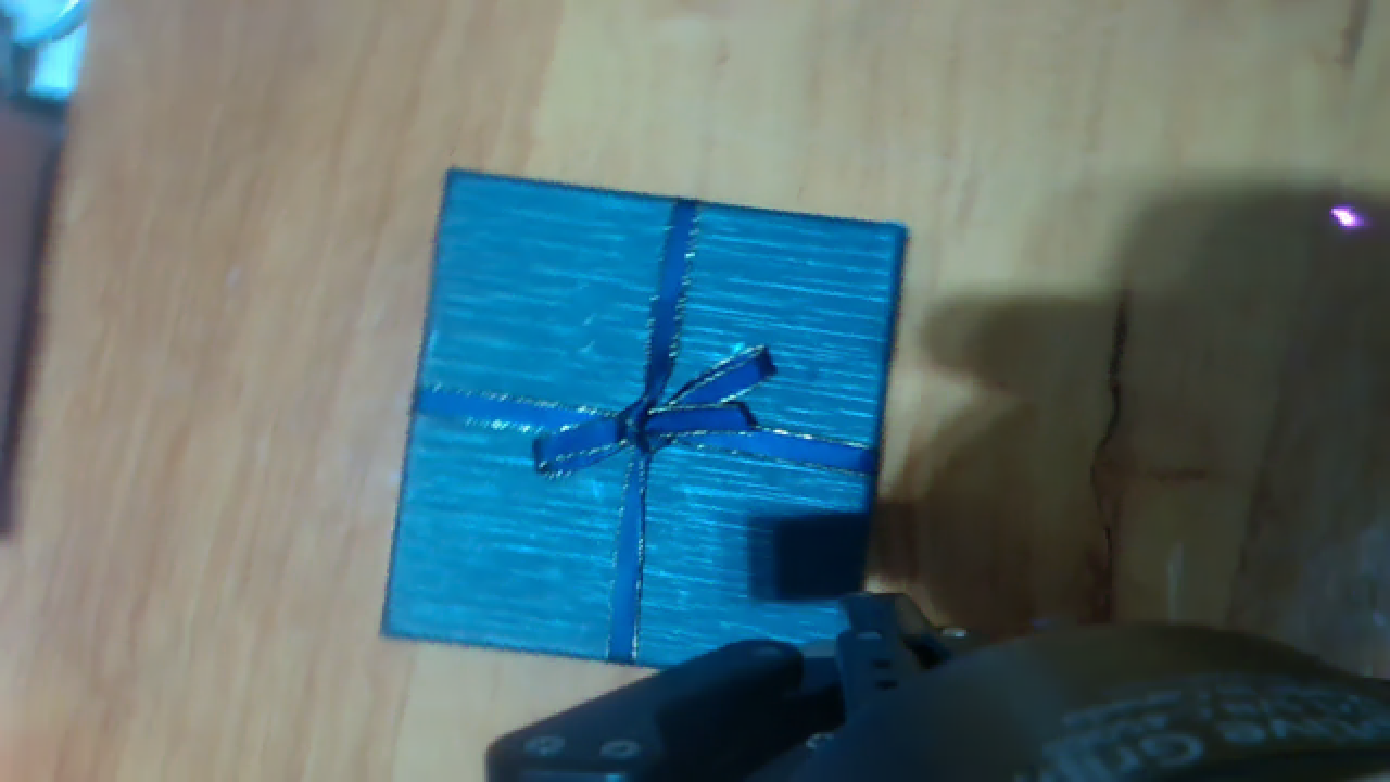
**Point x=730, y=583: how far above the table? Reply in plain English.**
Measured up from the table, point x=730, y=583 is at 3.3 centimetres.

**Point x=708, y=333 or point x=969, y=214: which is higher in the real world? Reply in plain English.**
The one that's higher is point x=708, y=333.

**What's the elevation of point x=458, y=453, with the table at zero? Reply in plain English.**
Point x=458, y=453 is 3.3 centimetres above the table.

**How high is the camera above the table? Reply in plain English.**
The lens's height over the table is 34.6 centimetres.

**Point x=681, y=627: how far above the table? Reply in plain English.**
Point x=681, y=627 is 3.3 centimetres above the table.

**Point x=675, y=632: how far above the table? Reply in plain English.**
Relative to the table, the height of point x=675, y=632 is 3.2 centimetres.

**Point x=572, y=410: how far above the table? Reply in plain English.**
Relative to the table, the height of point x=572, y=410 is 3.5 centimetres.

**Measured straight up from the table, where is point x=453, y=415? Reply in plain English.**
Measured up from the table, point x=453, y=415 is at 3.4 centimetres.

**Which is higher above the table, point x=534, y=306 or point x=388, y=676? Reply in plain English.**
Of point x=534, y=306 and point x=388, y=676, point x=534, y=306 is higher.

